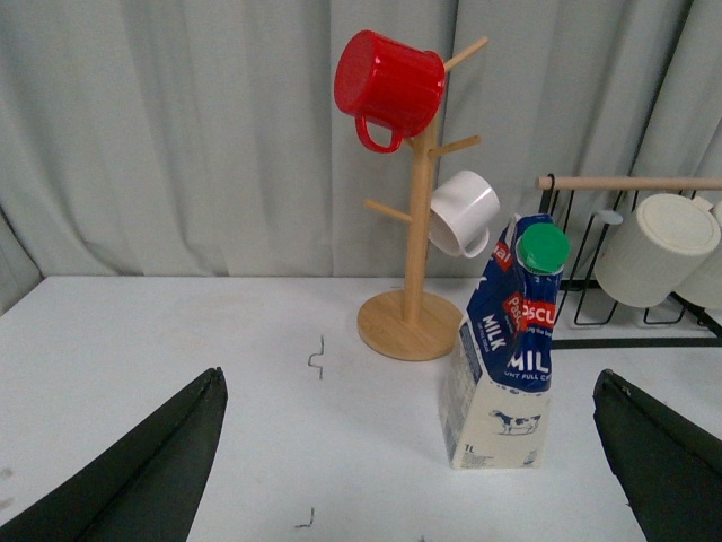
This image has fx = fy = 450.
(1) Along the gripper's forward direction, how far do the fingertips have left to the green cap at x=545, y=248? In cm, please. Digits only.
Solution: 16.2
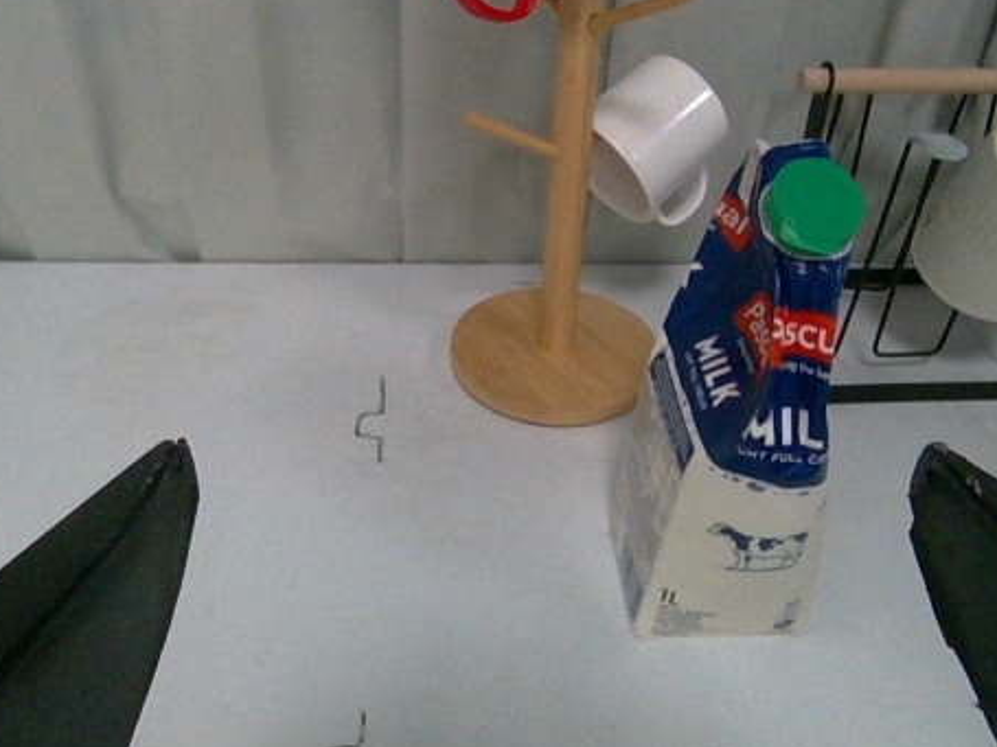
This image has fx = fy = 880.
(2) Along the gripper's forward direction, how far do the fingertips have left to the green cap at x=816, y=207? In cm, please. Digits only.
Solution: 16.2
